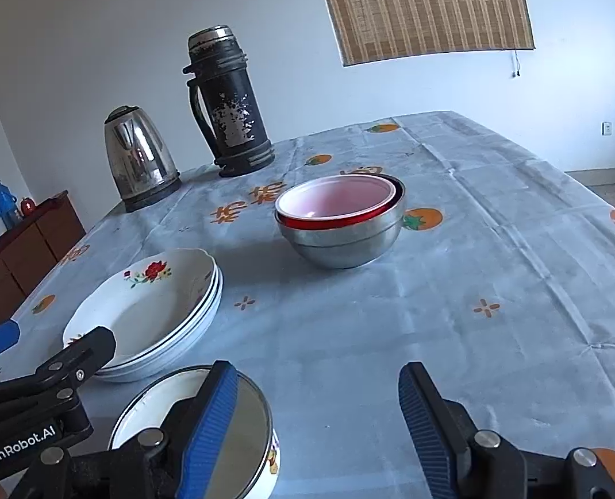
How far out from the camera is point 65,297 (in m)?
0.477

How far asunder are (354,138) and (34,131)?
8.456ft

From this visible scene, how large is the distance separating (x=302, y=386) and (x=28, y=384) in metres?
0.176

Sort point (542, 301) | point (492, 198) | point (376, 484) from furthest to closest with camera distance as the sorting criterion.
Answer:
point (492, 198)
point (542, 301)
point (376, 484)

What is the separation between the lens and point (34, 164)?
6.936 ft

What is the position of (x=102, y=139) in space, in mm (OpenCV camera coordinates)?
(-1382, -766, 2021)

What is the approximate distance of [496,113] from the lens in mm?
1793

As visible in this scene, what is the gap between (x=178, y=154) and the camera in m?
2.066

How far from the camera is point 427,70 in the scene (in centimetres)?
173.3

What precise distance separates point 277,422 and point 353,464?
0.060 metres

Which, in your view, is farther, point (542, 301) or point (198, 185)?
point (198, 185)

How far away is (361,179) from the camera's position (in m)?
0.372

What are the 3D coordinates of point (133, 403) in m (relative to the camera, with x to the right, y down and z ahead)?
(-0.112, 0.096, 0.190)

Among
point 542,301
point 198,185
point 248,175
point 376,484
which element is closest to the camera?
point 376,484

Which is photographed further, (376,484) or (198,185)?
(198,185)

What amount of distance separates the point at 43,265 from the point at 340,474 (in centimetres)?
252.9

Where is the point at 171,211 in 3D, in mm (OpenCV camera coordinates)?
(-271, -79, 667)

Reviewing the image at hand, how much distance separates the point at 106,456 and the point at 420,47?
2122 millimetres

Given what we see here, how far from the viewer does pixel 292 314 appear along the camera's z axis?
0.302m

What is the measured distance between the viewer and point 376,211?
0.292m

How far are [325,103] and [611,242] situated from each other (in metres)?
1.825

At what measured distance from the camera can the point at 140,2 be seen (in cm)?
155.4

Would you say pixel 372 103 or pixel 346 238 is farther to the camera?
pixel 372 103
